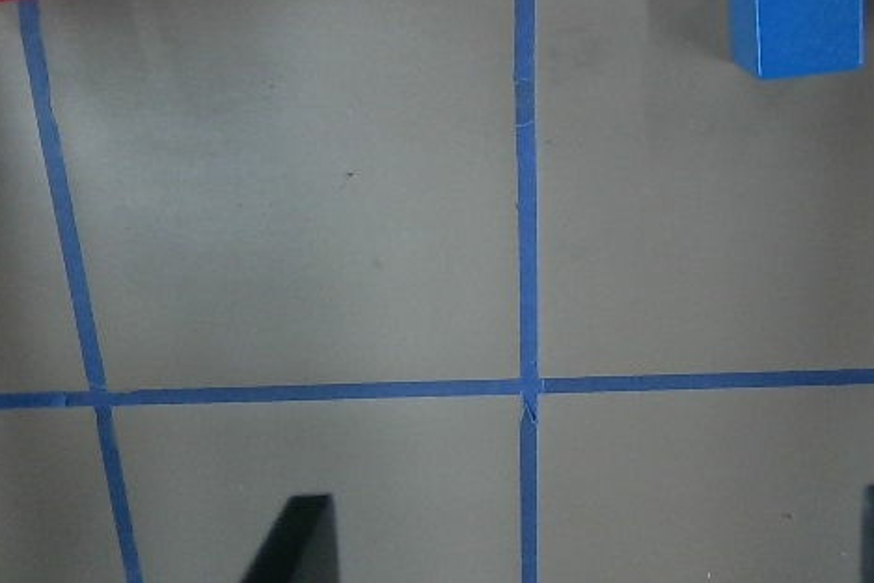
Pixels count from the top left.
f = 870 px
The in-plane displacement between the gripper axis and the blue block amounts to 107 mm right and 115 mm up.
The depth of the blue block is 388 mm.
